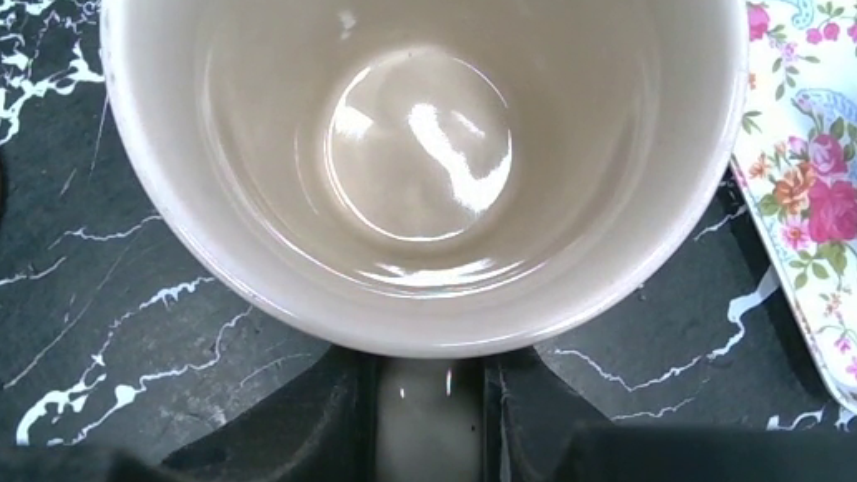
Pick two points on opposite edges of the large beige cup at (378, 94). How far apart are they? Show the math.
True span ≈ 8.8 cm
Opposite edges: (110, 94), (741, 94)
Apparent span = 741 - 110 = 631 px
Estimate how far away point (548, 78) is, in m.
0.141
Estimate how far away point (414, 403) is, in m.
0.115
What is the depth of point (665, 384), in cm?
26.9
